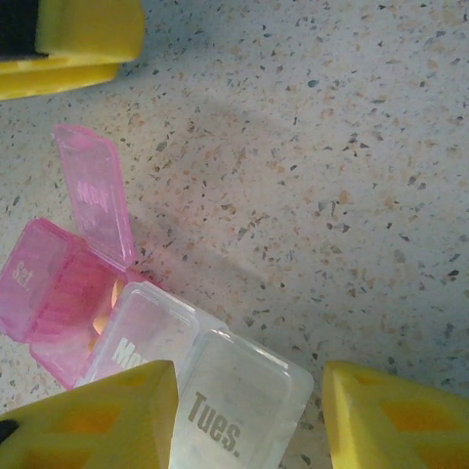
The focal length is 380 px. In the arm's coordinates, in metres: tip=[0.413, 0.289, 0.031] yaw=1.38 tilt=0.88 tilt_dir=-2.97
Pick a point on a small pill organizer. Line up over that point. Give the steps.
Small pill organizer: at (68, 297)
Where the gripper would land: (251, 380)
Offset right in the picture ≈ -0.066 m
Offset up in the picture ≈ 0.026 m
Picture right, in the arm's axes = (cos(yaw), sin(yaw)) = (cos(1.38), sin(1.38)) = (0.190, 0.982)
Picture up, in the arm's axes = (-sin(yaw), cos(yaw)) = (-0.982, 0.190)
Move = offset right * picture right + offset up * picture up = -0.066 * (0.190, 0.982) + 0.026 * (-0.982, 0.190) = (-0.038, -0.060) m
New position = tip + move = (0.413, 0.289) + (-0.038, -0.060) = (0.375, 0.229) m
Distance to move = sqrt((-0.038)^2 + (-0.060)^2) = 0.071 m
Lined up to begin with (within 0.02 m)? 0.071 >= 0.02, so no
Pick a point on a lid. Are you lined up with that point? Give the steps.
Lid: at (153, 326)
Where the gripper would land: (251, 380)
Offset right in the picture ≈ -0.027 m
Offset up in the picture ≈ 0.014 m
Picture right, in the arm's axes = (cos(yaw), sin(yaw)) = (cos(1.38), sin(1.38)) = (0.190, 0.982)
Picture up, in the arm's axes = (-sin(yaw), cos(yaw)) = (-0.982, 0.190)
Move = offset right * picture right + offset up * picture up = -0.027 * (0.190, 0.982) + 0.014 * (-0.982, 0.190) = (-0.019, -0.024) m
New position = tip + move = (0.413, 0.289) + (-0.019, -0.024) = (0.394, 0.265) m
Distance to move = sqrt((-0.019)^2 + (-0.024)^2) = 0.031 m
Lined up (within 0.02 m)? 0.031 >= 0.02, so no
